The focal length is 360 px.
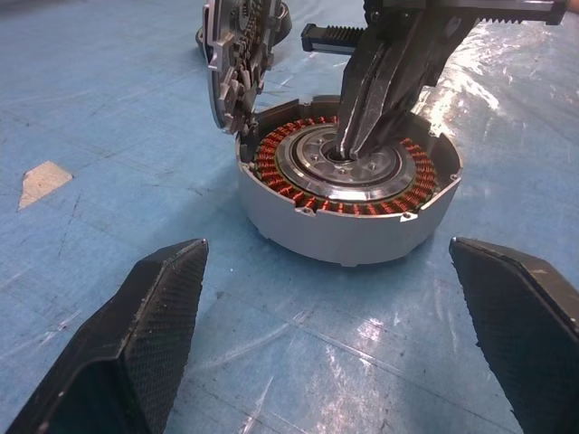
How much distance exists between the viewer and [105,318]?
6.4cm

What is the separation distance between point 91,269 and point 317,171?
9.4 cm

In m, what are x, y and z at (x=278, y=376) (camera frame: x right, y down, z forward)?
(-0.004, 0.048, 0.109)

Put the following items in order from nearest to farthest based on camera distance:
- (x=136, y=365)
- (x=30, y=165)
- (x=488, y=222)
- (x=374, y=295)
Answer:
(x=136, y=365)
(x=374, y=295)
(x=488, y=222)
(x=30, y=165)

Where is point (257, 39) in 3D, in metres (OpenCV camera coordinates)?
(-0.013, -0.069, 0.135)

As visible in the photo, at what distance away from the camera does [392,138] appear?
15.7cm

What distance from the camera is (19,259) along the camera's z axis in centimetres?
13.6

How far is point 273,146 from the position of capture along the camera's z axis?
0.16 m

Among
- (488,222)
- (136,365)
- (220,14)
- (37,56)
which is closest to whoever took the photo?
(136,365)

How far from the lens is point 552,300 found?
65 millimetres

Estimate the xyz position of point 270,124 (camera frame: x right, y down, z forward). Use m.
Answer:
(-0.010, -0.044, 0.166)

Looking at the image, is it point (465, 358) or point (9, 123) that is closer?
point (465, 358)

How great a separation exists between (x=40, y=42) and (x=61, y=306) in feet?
1.02

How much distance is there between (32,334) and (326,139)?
129 millimetres

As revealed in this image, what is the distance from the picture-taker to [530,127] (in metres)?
0.23

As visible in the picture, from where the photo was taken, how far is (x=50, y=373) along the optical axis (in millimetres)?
56

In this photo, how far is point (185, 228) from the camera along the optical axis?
152mm

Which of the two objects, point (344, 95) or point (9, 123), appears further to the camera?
point (9, 123)

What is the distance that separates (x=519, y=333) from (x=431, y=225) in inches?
2.55

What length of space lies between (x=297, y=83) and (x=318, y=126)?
117 mm

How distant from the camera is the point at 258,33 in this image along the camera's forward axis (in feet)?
0.44

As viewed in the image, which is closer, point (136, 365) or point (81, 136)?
point (136, 365)

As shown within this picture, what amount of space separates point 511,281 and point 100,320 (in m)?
0.08
